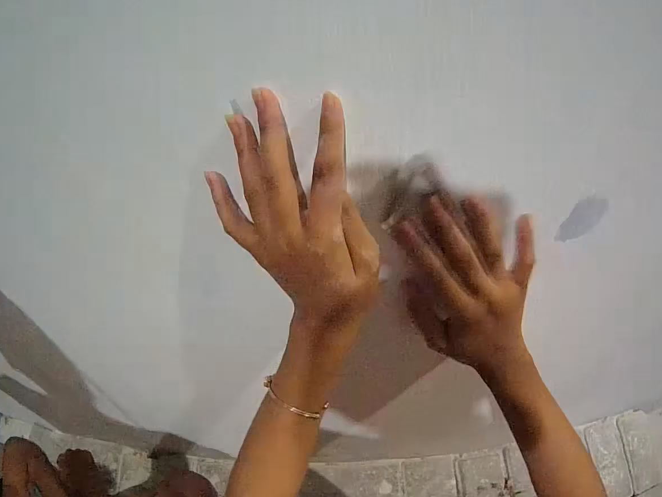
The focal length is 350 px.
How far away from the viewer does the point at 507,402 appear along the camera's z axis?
0.831 ft

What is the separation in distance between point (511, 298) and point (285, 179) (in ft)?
0.62

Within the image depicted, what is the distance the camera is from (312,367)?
242mm

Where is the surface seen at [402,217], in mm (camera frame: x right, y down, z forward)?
(47, -21, 227)

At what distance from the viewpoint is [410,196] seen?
219mm

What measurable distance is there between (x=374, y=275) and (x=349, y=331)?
51 millimetres

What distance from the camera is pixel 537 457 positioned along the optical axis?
233mm

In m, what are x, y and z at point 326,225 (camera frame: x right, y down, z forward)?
(-0.002, -0.013, 0.194)

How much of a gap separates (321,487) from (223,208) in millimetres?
598

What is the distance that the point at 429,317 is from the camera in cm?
25.9

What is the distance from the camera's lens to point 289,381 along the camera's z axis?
25.2cm

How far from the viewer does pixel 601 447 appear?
50.7 cm

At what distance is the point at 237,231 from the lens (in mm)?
221

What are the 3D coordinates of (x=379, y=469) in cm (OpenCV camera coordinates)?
(9.0, 43.2, 57.9)

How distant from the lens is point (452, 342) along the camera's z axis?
26.0 cm
